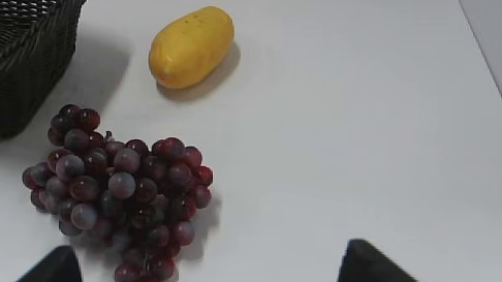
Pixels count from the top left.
For the mango, the width is 6.3 cm.
The straight-line distance between the grapes near (118, 192) and the mango near (190, 45) is 19.3 cm.
Of the grapes and the mango, the one in front from the camera's view is the grapes.
